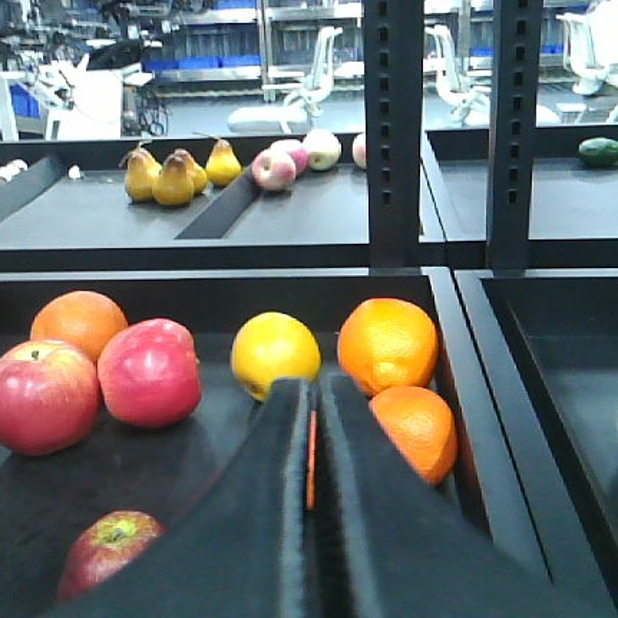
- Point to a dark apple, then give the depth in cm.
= <106, 549>, 39.0 centimetres
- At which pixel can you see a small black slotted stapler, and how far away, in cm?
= Can't see any small black slotted stapler.
